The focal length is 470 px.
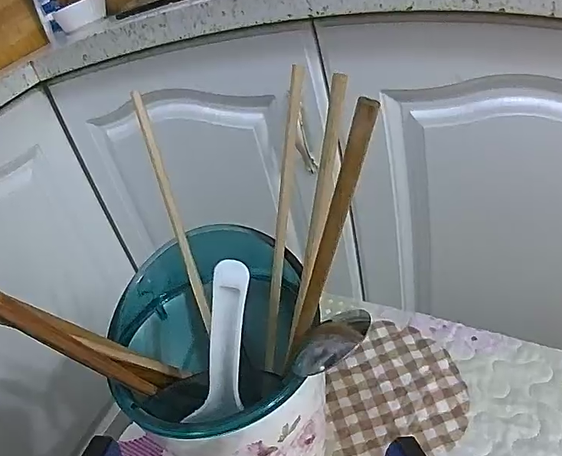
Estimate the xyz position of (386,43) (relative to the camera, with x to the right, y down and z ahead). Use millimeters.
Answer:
(104, -187, 438)

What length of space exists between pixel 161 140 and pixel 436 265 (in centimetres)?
40.5

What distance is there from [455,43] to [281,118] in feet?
0.725

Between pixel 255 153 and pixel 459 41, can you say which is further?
pixel 255 153

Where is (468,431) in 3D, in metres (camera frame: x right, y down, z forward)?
(0.128, 0.130, 0.277)

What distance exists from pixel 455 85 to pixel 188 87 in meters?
0.316

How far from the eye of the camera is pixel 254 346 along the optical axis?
283 millimetres

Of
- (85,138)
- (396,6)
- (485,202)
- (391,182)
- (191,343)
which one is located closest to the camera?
(191,343)

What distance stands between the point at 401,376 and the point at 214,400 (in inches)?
6.61

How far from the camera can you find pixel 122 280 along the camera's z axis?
85.3cm

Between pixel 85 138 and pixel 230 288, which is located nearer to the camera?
pixel 230 288

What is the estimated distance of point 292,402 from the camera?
0.207 metres

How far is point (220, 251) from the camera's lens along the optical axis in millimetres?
281

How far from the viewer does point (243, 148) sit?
59.8 cm

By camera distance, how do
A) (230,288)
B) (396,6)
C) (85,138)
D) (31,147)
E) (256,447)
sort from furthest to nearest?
(85,138)
(31,147)
(396,6)
(256,447)
(230,288)

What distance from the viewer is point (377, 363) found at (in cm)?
34.2

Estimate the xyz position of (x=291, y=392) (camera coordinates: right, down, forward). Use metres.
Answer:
(0.005, 0.074, 0.205)

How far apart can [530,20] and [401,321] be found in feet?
0.979

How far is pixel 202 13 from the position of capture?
18.59 inches

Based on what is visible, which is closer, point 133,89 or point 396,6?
point 396,6

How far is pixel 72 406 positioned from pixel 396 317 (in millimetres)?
640

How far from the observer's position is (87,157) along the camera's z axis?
0.736 metres

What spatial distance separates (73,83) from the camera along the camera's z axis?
2.081ft
